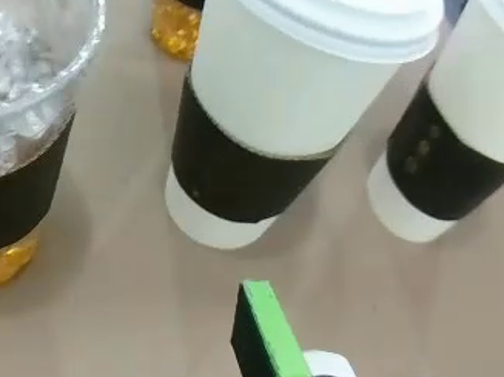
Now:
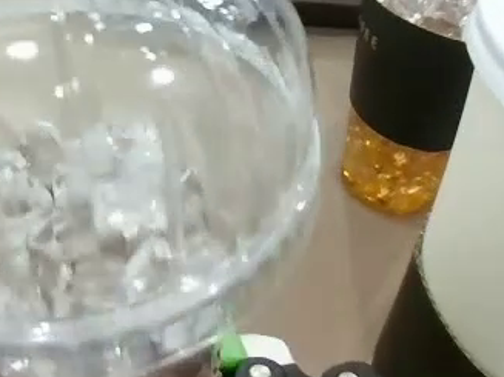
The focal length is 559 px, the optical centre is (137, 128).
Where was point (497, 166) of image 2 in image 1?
[220, 11]
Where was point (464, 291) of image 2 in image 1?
[214, 89]
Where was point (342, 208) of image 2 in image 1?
[153, 58]
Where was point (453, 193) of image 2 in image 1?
[204, 30]
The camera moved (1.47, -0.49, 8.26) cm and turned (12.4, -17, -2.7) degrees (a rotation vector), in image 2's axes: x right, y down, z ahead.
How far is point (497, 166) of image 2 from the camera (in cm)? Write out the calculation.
In image 1: (220, 11)
Lens distortion: too large to triangulate
Depth by eye ≈ 9.2 cm
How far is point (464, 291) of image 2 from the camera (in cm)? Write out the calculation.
In image 1: (214, 89)
Lens distortion: too large to triangulate
Depth by eye ≈ 10.7 cm
